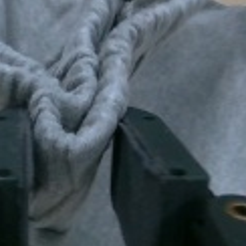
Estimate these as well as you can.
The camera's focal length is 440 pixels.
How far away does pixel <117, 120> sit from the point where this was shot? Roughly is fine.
roughly 101 millimeters
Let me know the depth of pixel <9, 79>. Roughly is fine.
roughly 105 millimeters
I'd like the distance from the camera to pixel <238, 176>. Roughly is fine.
roughly 205 millimeters
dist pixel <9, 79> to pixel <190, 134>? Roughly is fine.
roughly 125 millimeters
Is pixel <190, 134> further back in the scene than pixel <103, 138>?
yes
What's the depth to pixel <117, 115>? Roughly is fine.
roughly 101 millimeters
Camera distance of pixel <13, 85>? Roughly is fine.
roughly 107 millimeters
